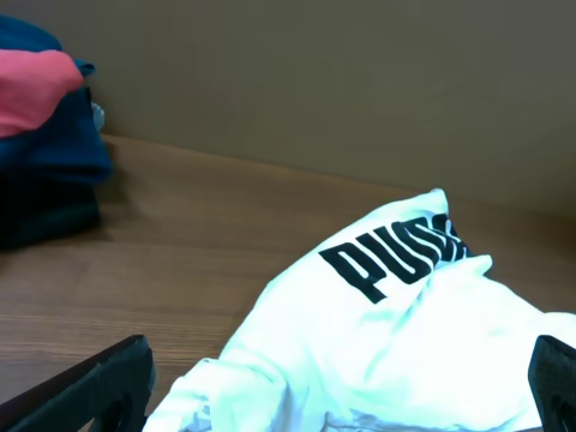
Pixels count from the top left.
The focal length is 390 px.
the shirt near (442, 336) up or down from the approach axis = Down.
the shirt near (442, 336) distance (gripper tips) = 30.2 cm.
